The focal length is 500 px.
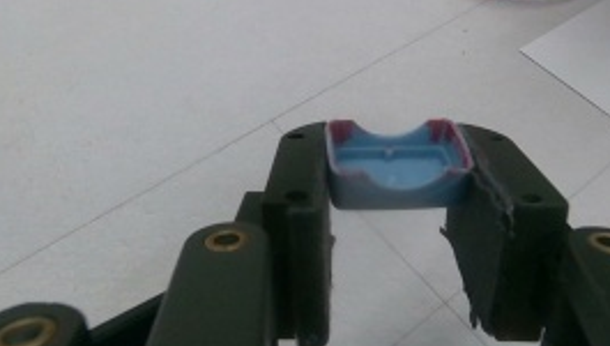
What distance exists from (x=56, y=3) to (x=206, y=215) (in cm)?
14.1

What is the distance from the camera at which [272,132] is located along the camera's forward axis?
7.34 inches

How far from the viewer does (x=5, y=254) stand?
164 millimetres

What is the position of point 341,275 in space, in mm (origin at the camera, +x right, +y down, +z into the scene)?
(11, 31, 150)

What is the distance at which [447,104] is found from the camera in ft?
0.618

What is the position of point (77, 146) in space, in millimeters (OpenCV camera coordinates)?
(-81, -9, 190)

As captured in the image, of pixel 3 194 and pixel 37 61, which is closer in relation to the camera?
pixel 3 194

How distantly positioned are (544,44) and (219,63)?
0.135 m

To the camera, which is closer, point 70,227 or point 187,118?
point 70,227

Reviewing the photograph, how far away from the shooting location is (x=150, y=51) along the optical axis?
219 millimetres

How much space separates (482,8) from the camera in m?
0.222

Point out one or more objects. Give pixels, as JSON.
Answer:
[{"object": "shallow blue cap", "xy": [394, 164]}]

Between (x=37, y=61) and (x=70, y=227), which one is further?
(x=37, y=61)

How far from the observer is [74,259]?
0.528 ft

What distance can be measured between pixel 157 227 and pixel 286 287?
9.6 centimetres

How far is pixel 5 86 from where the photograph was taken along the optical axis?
0.692ft

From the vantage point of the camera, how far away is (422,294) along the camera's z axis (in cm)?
14.4

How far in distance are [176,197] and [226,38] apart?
8.2 cm
